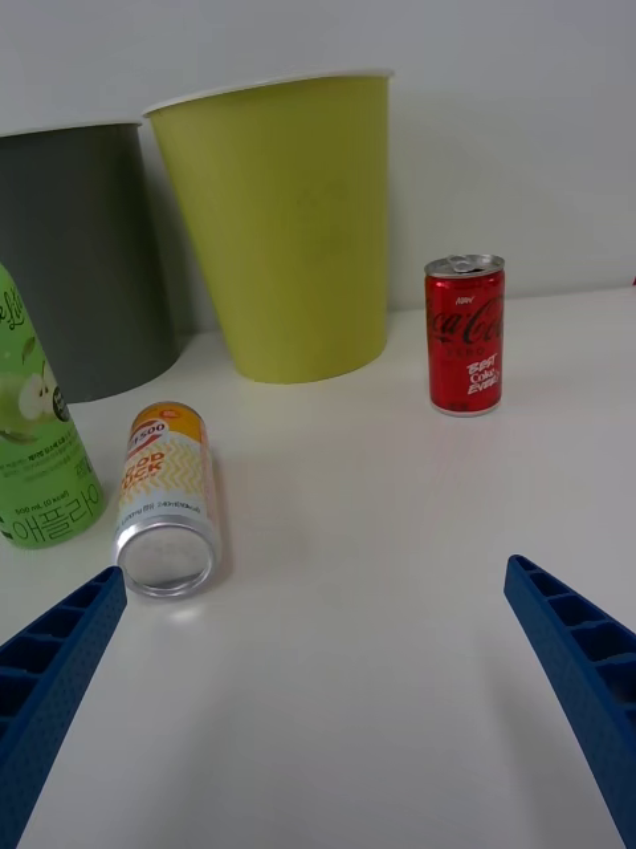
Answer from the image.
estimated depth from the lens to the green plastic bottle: 288 millimeters
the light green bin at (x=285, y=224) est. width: 169 millimeters
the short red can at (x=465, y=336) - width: 51 millimeters
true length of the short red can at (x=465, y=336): 109 millimeters
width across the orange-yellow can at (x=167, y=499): 50 millimeters
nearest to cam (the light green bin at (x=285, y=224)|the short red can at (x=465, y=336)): The short red can
